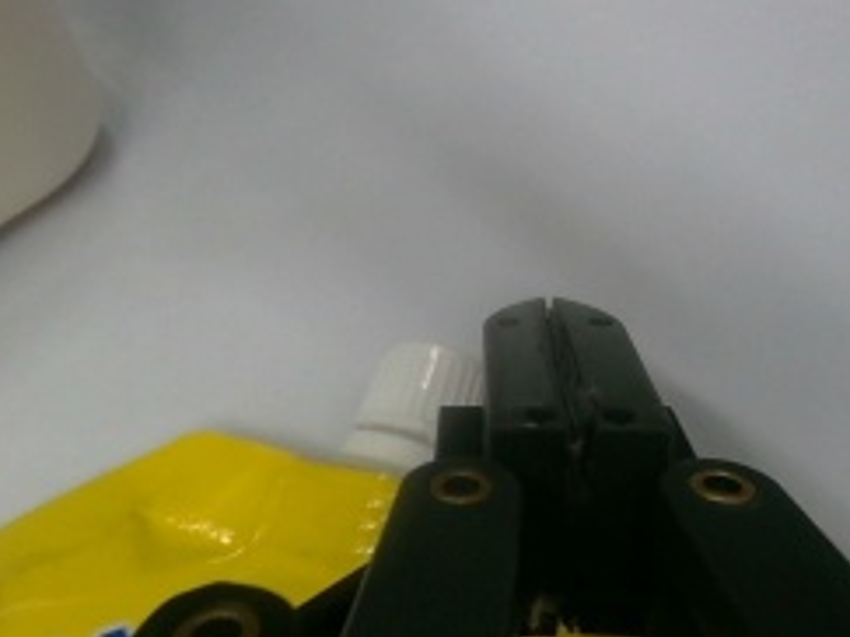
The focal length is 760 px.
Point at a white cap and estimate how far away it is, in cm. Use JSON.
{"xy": [414, 390], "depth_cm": 9.8}
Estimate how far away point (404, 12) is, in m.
0.185
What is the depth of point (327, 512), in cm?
9.6
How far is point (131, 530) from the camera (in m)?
0.114
